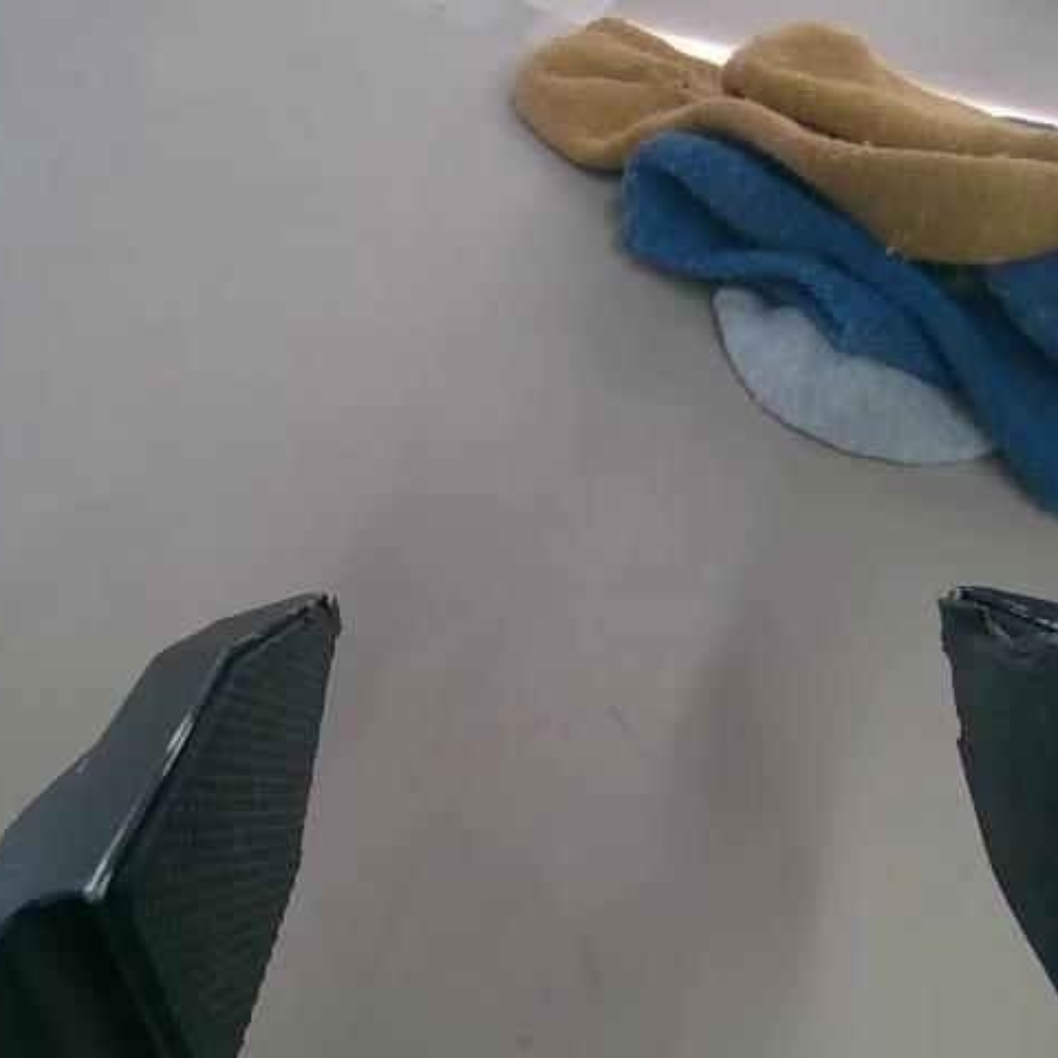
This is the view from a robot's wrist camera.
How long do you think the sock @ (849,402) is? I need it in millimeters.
67 millimeters
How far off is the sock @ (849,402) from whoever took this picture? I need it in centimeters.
21.2 centimeters
